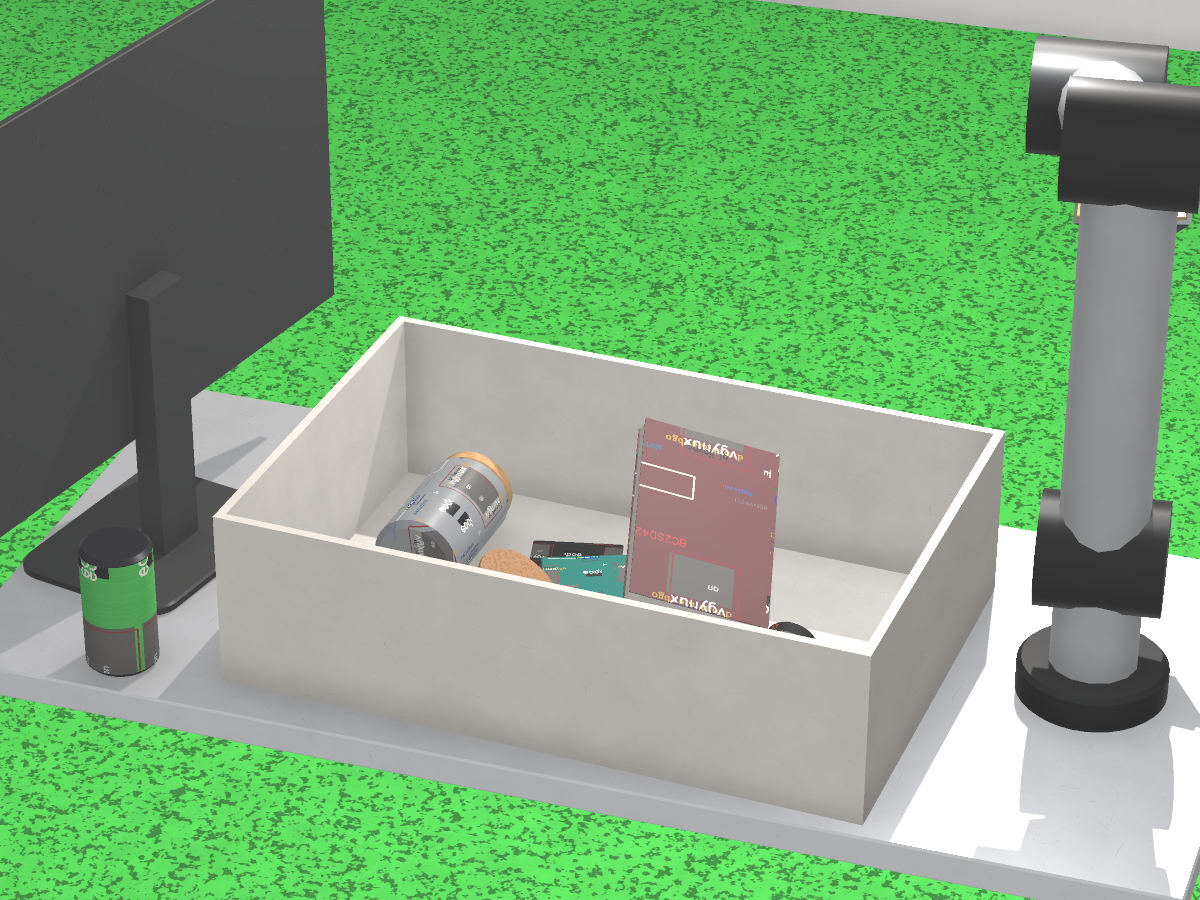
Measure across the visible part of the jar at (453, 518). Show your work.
Physical size ≈ 8.1 cm
Edge pixels: (417, 488), (484, 545)
Size in the image = √((484 - 417)² + (545 - 488)²) = 88 px
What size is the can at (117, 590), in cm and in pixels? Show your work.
Physical size ≈ 13.5 cm
Edge pixels: (113, 527), (123, 676)
Size in the image = √((123 - 113)² + (676 - 527)²) = 149 px
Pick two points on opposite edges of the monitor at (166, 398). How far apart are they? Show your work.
Physical size ≈ 53.9 cm
Edge pixels: (166, 612), (167, 22)
Size in the image = √((167 - 166)² + (612 - 22)²) = 590 px
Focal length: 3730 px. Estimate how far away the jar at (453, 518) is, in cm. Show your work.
Distance from the camera = focal length × physical size / size in the image = 3730 × 8.1 / 88 = 343.3 cm
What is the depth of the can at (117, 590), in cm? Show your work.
Distance from the camera = focal length × physical size / size in the image = 3730 × 13.5 / 149 = 338.0 cm
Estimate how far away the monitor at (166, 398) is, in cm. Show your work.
Distance from the camera = focal length × physical size / size in the image = 3730 × 53.9 / 590 = 340.8 cm
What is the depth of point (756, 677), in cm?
310.7
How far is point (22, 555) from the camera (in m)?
5.118
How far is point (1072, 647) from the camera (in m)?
3.254
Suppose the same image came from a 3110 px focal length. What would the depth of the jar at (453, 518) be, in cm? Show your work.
Distance from the camera = focal length × physical size / size in the image = 3110 × 8.1 / 88 = 286.3 cm
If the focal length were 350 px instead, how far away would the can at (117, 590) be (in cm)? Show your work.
Distance from the camera = focal length × physical size / size in the image = 350 × 13.5 / 149 = 31.7 cm
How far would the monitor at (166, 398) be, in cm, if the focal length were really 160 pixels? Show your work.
Distance from the camera = focal length × physical size / size in the image = 160 × 53.9 / 590 = 14.6 cm
